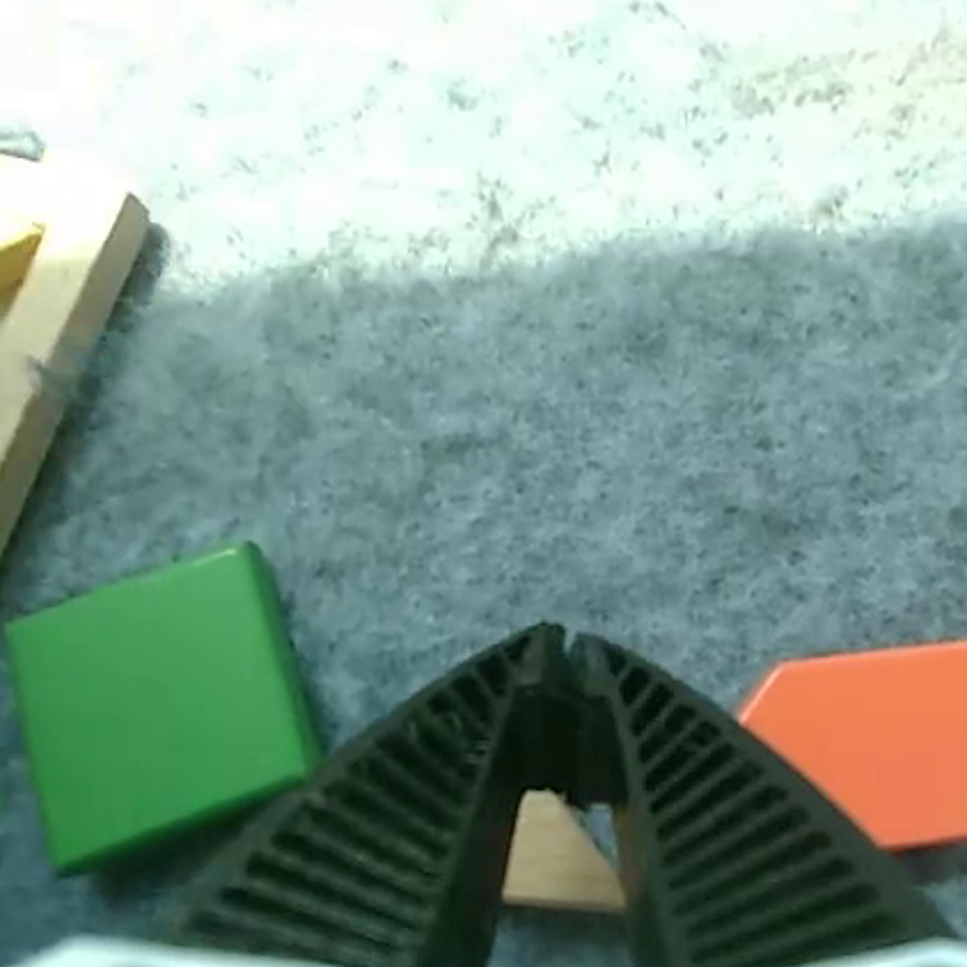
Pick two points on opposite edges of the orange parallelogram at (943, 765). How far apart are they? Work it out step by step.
True span ≈ 2.5 cm
Edges: (929, 645), (952, 843)
Span in pixels = √((952 − 929)² + (843 − 645)²) = 199 px
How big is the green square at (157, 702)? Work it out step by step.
True span ≈ 3.5 cm
Edges: (121, 580), (196, 832)
Span in pixels = √((196 − 121)² + (832 − 580)²) = 263 px
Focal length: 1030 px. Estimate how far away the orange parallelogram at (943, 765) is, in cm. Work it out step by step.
Distance from the camera = focal length × true span / span in pixels = 1030 × 2.5 / 199 = 12.9 cm
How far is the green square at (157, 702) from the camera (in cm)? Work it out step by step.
Distance from the camera = focal length × true span / span in pixels = 1030 × 3.5 / 263 = 13.7 cm
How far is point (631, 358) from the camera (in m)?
0.16
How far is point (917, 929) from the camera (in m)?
0.08
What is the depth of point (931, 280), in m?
0.16
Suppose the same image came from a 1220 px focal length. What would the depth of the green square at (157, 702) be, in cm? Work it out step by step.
Distance from the camera = focal length × true span / span in pixels = 1220 × 3.5 / 263 = 16.2 cm
